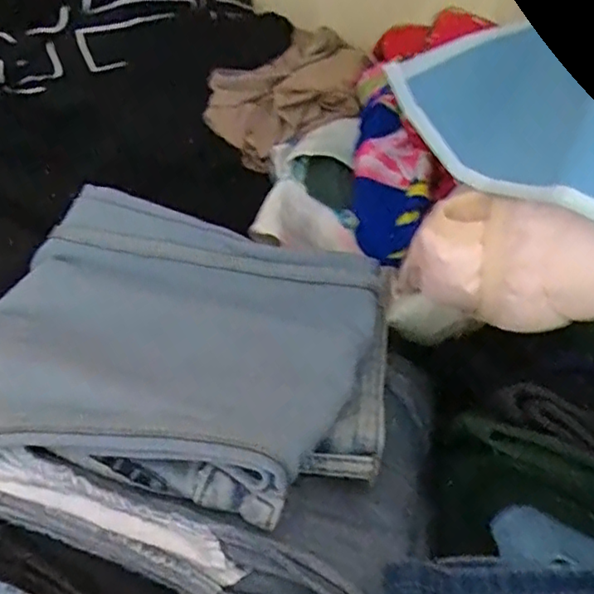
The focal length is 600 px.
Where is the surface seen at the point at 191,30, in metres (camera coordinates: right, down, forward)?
(-0.089, -0.225, 0.510)

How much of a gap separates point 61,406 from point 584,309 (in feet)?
0.80

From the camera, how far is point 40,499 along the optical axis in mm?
279

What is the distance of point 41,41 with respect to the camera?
445 millimetres

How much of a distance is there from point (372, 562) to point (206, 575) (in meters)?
0.07

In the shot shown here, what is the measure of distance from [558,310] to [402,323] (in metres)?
0.14

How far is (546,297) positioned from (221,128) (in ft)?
0.96

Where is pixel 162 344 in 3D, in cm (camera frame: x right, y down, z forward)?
(-7.3, 2.6, 32.5)

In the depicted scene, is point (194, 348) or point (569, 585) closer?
point (569, 585)

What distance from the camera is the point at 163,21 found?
19.16 inches

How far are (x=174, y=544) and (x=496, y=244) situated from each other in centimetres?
19.7

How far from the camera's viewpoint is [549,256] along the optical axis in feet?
0.87

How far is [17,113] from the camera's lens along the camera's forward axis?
0.52 m

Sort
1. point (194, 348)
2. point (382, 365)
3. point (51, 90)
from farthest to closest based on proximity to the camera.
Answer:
point (51, 90)
point (382, 365)
point (194, 348)

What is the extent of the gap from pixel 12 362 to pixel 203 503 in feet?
0.40

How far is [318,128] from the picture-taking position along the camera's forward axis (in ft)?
1.54

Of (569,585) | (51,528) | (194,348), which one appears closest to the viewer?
(569,585)

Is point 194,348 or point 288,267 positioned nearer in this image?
point 194,348

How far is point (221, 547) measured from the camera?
0.26 m

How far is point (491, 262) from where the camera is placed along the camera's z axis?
0.28 meters

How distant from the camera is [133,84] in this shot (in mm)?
517

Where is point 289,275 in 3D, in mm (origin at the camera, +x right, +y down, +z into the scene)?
(-4, -13, 384)
